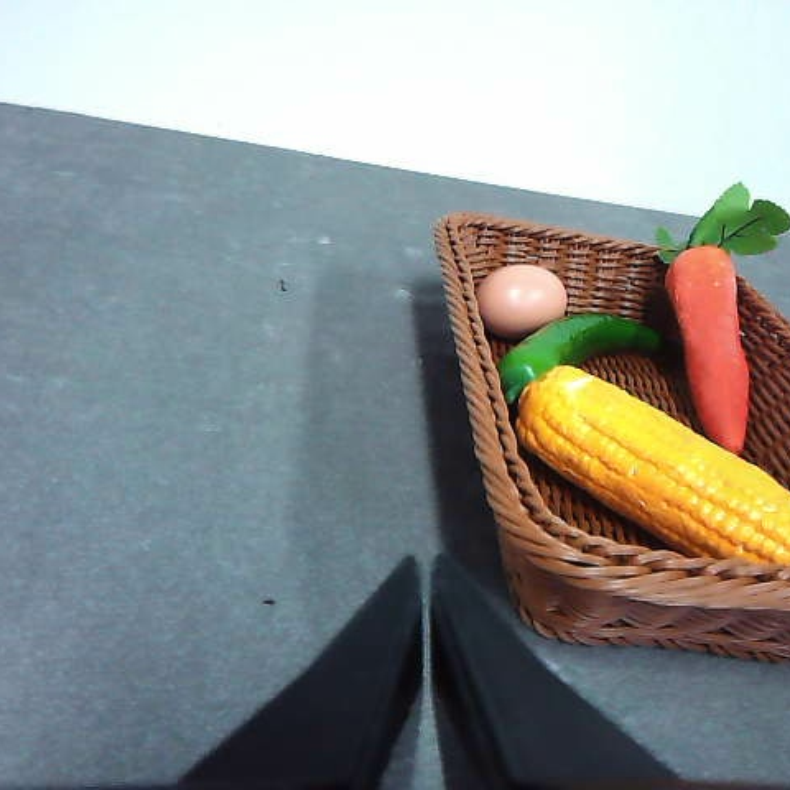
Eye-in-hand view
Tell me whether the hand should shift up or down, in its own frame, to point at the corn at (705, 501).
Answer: down
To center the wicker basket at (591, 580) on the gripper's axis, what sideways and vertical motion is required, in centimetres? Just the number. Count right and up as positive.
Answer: 4.7, -5.6
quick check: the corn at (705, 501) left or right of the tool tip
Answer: right
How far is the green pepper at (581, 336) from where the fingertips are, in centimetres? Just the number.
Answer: 30.4
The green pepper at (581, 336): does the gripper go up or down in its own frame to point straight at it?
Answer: down
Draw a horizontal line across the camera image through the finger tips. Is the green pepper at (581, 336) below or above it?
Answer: Above.
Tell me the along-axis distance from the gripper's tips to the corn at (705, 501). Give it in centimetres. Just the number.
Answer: 14.7
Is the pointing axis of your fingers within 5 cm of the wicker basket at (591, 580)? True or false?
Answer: False.
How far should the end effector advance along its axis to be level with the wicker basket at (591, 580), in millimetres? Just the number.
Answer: 82
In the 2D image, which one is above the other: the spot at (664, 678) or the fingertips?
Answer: The fingertips.
